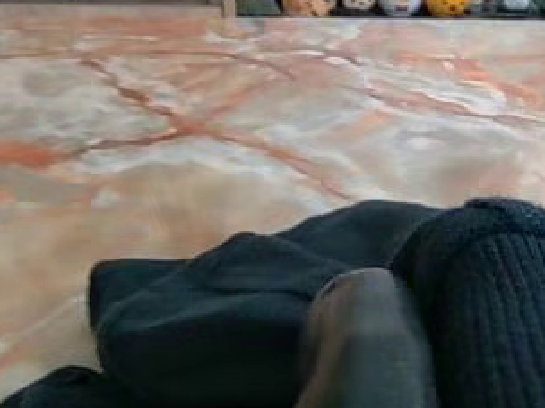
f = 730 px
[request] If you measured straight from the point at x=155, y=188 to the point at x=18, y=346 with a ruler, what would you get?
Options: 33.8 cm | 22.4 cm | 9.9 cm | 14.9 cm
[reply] 14.9 cm
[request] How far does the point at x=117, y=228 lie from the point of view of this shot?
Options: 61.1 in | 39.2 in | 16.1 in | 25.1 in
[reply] 16.1 in
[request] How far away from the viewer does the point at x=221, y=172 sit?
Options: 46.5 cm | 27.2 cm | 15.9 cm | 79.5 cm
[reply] 46.5 cm
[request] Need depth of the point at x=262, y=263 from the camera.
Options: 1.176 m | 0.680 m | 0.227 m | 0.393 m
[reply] 0.227 m
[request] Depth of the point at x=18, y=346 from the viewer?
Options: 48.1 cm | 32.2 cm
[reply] 32.2 cm
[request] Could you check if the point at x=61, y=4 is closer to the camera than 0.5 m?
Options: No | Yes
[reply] No
